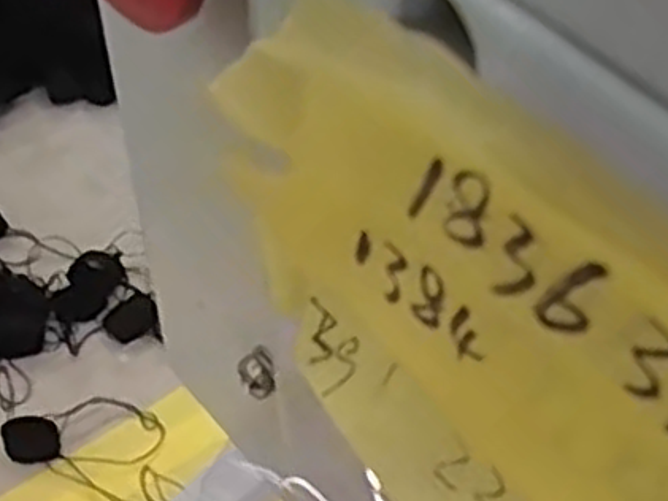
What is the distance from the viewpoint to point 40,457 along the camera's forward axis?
0.315m

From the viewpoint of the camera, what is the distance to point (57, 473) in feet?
1.008

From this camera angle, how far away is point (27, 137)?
416 mm

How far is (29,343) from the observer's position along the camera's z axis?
33.8 cm
